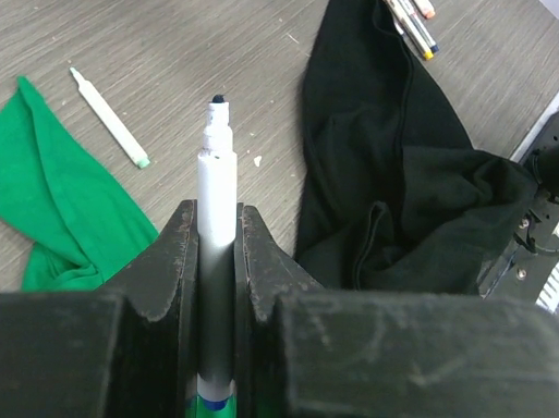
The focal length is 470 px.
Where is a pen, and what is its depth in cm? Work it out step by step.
Location: (89, 94)
Endpoints: (70, 67), (146, 166)
Size in the image = √((146 - 70)² + (166 - 67)²) = 125 px
Real size ≈ 11.3 cm
Distance from the camera = focal length × real size / size in the image = 470 × 11.3 / 125 = 42.5 cm
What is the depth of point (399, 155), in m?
0.449
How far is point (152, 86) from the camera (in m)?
0.444
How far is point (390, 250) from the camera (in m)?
0.379
